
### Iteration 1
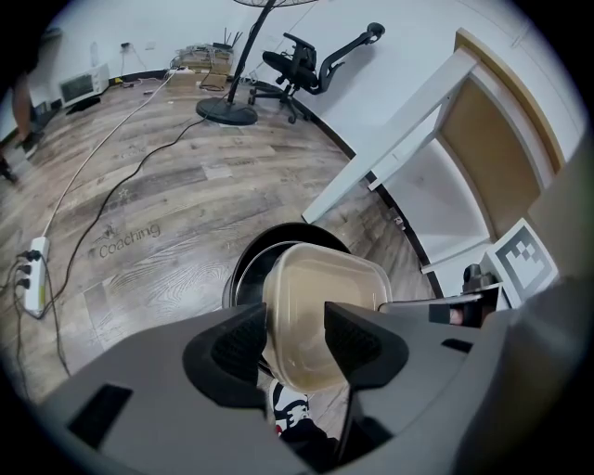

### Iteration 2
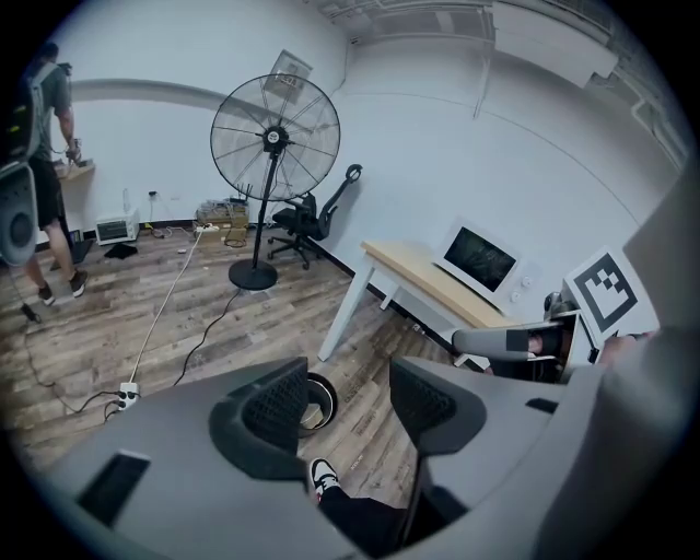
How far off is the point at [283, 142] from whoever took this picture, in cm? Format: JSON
{"result_cm": 85}
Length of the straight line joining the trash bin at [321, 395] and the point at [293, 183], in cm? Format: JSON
{"result_cm": 129}
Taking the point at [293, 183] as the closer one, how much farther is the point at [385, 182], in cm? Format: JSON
{"result_cm": 69}
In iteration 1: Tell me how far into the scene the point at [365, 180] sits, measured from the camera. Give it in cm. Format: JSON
{"result_cm": 130}
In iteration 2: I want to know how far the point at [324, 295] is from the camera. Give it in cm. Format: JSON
{"result_cm": 160}
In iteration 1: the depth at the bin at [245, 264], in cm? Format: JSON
{"result_cm": 17}
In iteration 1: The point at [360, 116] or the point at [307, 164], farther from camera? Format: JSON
{"result": "point at [360, 116]"}
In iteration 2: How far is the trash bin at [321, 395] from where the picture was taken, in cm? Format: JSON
{"result_cm": 63}
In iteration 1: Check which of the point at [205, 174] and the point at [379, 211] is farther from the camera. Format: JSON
{"result": "point at [379, 211]"}
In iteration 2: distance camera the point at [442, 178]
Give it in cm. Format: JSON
{"result_cm": 142}
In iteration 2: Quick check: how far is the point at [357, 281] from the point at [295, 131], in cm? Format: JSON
{"result_cm": 106}
